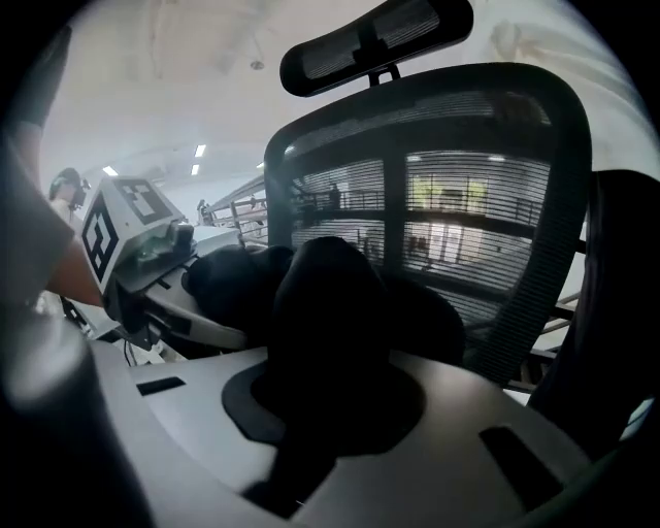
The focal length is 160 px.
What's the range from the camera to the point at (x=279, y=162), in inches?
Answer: 12.8in
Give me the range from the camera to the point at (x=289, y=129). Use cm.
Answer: 26.8cm
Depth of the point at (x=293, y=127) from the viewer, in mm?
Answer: 262mm
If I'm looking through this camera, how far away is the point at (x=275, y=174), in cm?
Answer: 33.2cm
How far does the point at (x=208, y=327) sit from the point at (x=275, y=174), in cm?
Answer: 35.1cm
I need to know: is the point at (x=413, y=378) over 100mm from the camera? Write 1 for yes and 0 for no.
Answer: 0
